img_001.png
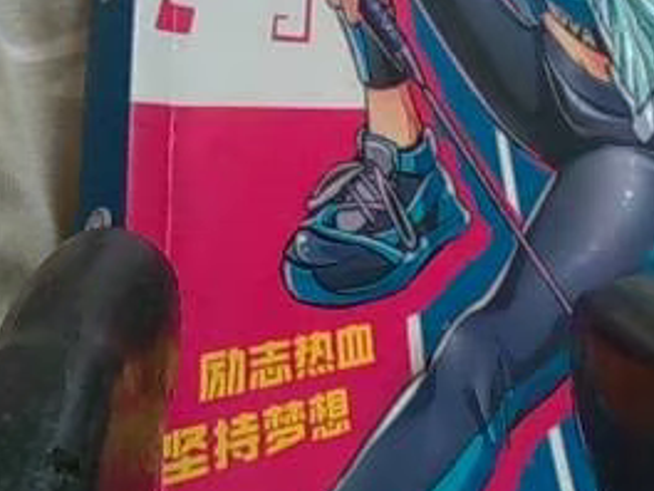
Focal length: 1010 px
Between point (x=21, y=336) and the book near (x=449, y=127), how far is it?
Approximately 95 millimetres.
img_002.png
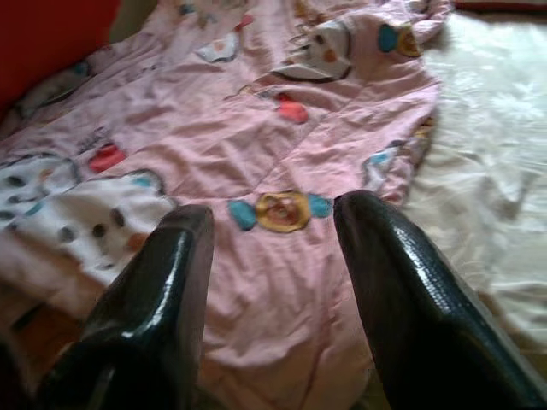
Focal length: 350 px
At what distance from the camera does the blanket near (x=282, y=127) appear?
Close to 527 millimetres.
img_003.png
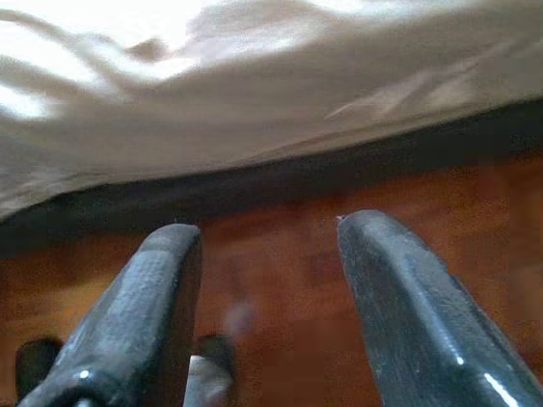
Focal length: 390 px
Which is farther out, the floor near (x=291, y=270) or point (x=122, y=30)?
That's the floor near (x=291, y=270).
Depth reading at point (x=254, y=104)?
It's about 334 millimetres away.
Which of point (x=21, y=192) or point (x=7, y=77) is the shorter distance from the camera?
point (x=7, y=77)
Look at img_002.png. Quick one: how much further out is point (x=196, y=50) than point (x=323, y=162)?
Point (x=196, y=50) sits 239 millimetres further back.
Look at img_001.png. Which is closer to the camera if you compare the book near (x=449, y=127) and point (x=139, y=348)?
point (x=139, y=348)
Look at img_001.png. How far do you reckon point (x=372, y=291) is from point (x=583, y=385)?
My estimate is 39 millimetres.
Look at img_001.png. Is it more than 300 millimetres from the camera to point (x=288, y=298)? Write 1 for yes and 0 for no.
0
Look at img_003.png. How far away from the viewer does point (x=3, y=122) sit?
Its depth is about 283 millimetres.
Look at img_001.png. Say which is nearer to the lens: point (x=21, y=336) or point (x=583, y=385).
It looks like point (x=21, y=336) is nearer.
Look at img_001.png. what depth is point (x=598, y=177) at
178 millimetres.
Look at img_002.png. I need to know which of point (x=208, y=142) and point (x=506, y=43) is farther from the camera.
point (x=506, y=43)
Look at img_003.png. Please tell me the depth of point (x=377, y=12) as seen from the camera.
285 millimetres.
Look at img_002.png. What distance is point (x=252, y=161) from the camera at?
The camera is 478 millimetres from point (x=252, y=161).
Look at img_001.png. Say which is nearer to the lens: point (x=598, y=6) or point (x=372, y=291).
Point (x=372, y=291) is nearer.
